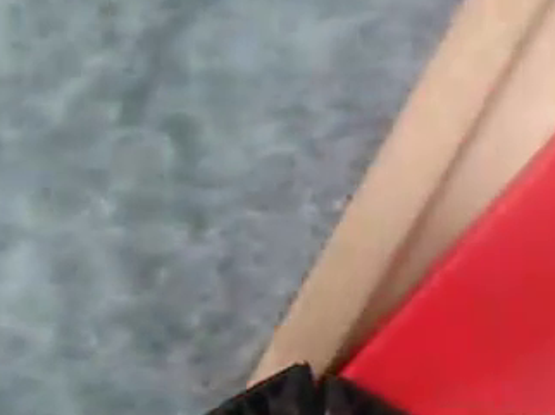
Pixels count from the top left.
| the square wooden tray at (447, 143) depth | 12.3 centimetres |
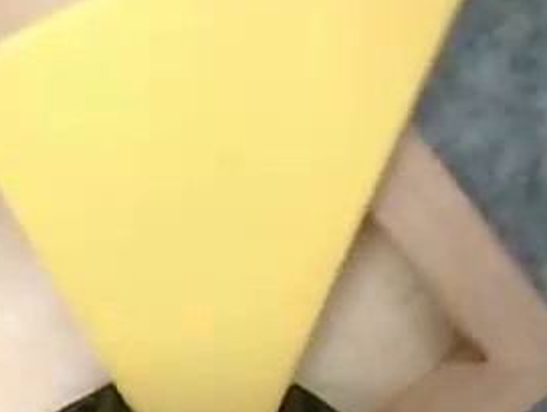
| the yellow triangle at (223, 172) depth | 11.8 centimetres |
